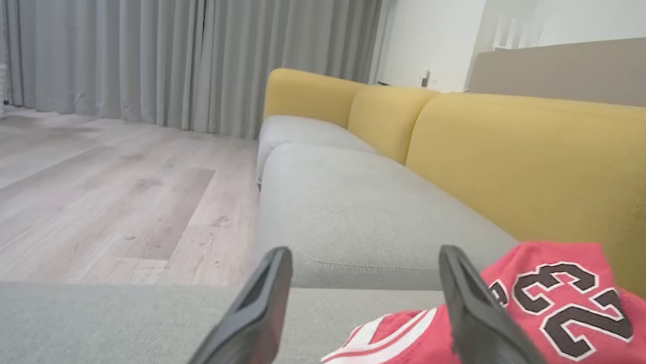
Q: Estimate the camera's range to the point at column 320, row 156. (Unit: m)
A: 1.27 metres
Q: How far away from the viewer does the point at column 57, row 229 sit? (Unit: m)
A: 1.27 metres
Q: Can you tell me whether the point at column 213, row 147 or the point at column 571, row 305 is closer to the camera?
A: the point at column 571, row 305
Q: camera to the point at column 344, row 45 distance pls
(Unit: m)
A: 3.60 metres
